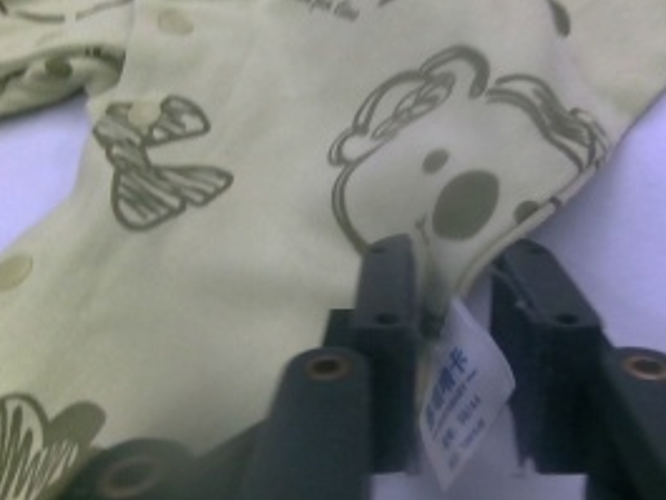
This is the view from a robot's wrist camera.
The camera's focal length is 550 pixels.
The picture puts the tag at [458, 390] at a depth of 8.1 centimetres.
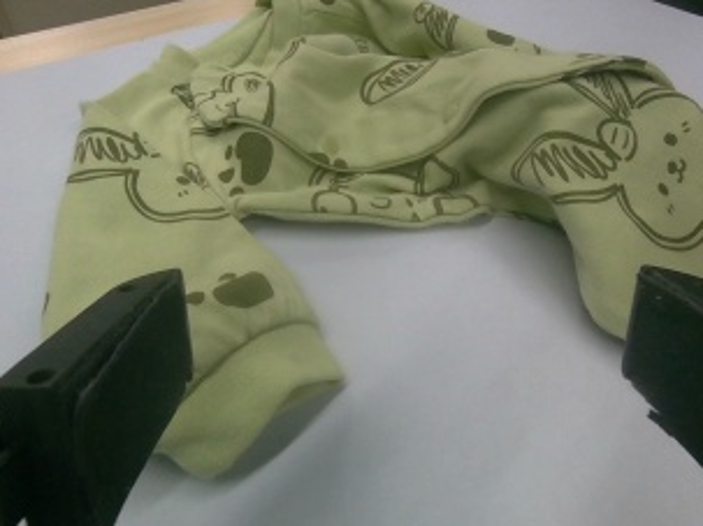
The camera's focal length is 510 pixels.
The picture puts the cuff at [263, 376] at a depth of 14.2 centimetres.
